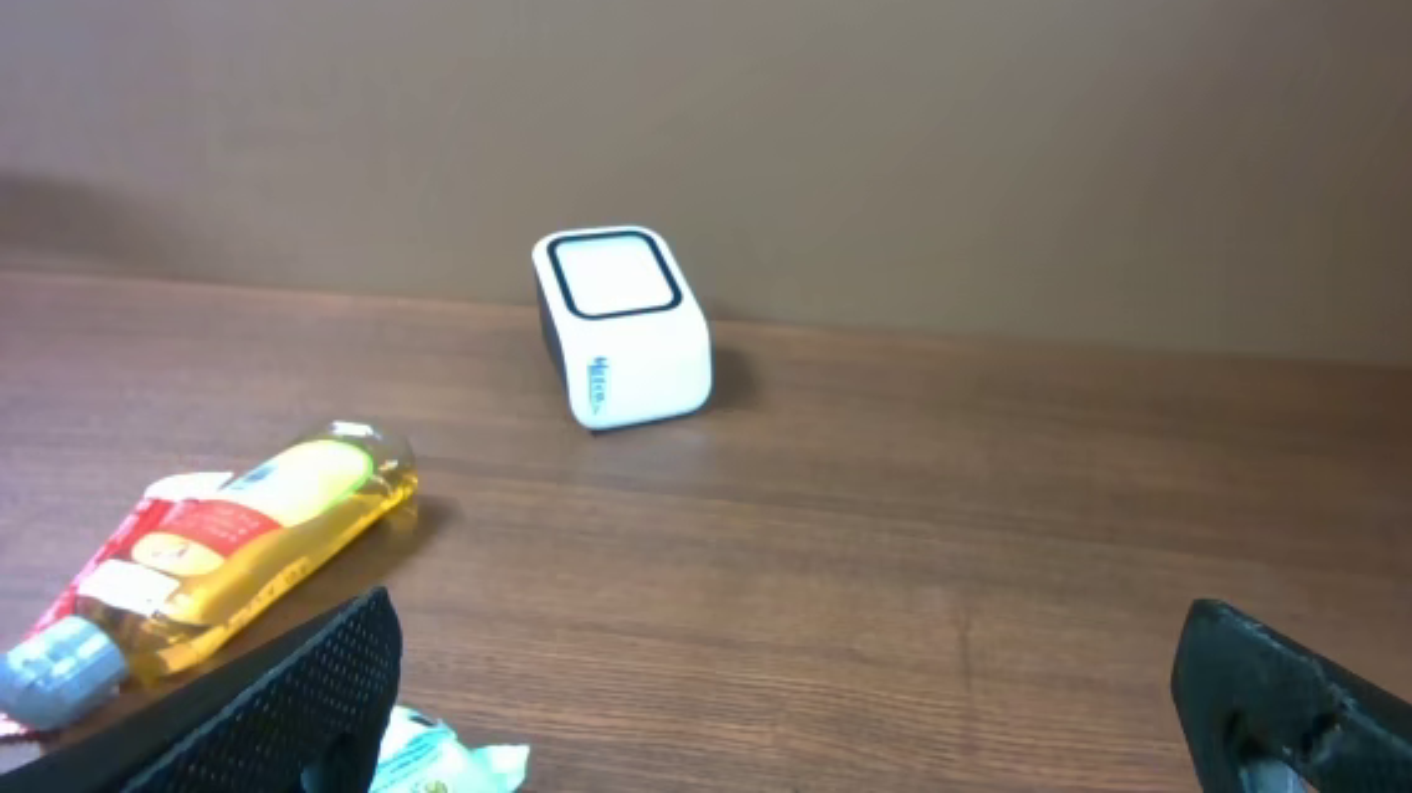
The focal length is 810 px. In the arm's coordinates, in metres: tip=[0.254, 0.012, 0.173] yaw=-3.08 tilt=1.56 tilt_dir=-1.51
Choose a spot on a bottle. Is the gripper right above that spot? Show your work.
Bottle: at (185, 580)
Where the gripper would land: below the picture
Offset right in the picture ≈ -0.219 m
Offset up in the picture ≈ 0.162 m
Picture right, in the arm's axes = (cos(yaw), sin(yaw)) = (cos(-3.08), sin(-3.08)) = (-0.998, -0.062)
Picture up, in the arm's axes = (-sin(yaw), cos(yaw)) = (0.062, -0.998)
Move = offset right * picture right + offset up * picture up = -0.219 * (-0.998, -0.062) + 0.162 * (0.062, -0.998) = (0.229, -0.148) m
Goal = tip + move = (0.254, 0.012) + (0.229, -0.148) = (0.483, -0.136) m
Distance to move = sqrt(0.229^2 + (-0.148)^2) = 0.273 m
Lined up (within 0.02 m)? 0.273 >= 0.02, so no
